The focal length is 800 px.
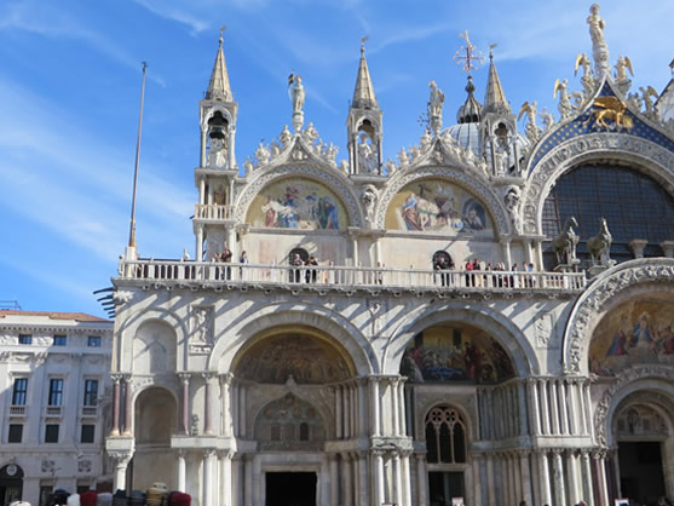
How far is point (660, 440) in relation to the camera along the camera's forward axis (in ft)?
96.4

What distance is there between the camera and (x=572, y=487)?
85.1ft

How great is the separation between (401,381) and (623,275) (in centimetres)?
882

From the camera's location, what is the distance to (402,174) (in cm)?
3017

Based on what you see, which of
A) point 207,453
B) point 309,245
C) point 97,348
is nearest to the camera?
point 207,453

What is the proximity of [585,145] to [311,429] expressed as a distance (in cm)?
1551

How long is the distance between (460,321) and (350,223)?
18.1ft

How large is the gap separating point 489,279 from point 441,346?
3.21 meters

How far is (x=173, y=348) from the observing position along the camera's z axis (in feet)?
83.4

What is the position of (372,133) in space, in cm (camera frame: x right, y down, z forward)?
(136, -460, 3106)

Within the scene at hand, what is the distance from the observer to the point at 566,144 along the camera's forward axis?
31.8 m

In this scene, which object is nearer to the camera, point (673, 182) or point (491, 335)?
point (491, 335)

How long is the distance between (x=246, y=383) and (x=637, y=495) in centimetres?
1526

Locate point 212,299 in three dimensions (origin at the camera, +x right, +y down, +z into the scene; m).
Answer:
(-3.99, 1.49, 25.81)

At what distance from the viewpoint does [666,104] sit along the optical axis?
37.4m

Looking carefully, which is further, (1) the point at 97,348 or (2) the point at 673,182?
(1) the point at 97,348

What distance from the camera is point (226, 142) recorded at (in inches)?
1163

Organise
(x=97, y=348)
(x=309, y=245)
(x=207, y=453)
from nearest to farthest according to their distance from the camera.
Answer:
(x=207, y=453) → (x=309, y=245) → (x=97, y=348)

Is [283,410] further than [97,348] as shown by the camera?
No

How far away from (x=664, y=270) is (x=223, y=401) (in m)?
15.9

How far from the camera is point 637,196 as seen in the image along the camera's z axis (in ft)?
107

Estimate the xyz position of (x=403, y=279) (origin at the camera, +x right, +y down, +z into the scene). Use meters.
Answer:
(2.33, 0.91, 28.16)

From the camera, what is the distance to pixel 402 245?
29.8 metres
